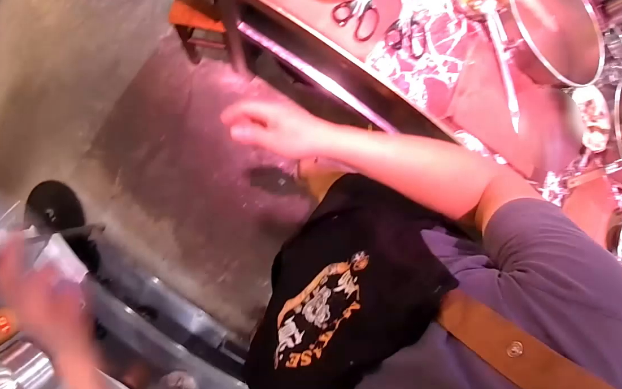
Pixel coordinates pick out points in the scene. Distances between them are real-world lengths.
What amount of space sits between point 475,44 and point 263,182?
99.0 centimetres

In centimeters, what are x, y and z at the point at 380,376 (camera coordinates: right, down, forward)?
(5.0, 13.0, 21.9)

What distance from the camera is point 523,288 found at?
0.20m

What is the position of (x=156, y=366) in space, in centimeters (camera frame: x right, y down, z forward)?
(-49.4, 55.9, 93.9)

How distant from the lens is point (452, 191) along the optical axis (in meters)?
0.40

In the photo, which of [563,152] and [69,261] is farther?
[69,261]

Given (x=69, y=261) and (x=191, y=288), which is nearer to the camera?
(x=69, y=261)

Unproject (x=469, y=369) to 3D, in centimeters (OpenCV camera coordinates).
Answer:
(9.9, 11.0, 18.0)

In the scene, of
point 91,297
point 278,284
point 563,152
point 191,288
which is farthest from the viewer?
point 191,288

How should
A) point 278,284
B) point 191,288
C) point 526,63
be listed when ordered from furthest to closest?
point 191,288 > point 526,63 > point 278,284

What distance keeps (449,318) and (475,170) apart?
0.766 feet

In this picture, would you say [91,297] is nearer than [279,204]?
Yes

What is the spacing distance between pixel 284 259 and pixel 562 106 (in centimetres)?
80.2

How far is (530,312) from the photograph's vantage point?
17.8 centimetres

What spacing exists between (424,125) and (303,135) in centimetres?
60.5

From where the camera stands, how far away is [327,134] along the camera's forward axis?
426mm

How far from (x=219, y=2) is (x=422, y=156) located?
2.224 ft

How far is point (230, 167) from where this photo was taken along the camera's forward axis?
55.56 inches

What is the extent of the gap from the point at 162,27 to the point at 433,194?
4.826 ft

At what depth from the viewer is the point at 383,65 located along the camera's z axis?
667mm

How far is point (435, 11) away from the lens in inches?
26.69

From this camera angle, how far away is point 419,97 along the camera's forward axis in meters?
0.67

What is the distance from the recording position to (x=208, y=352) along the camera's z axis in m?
1.31
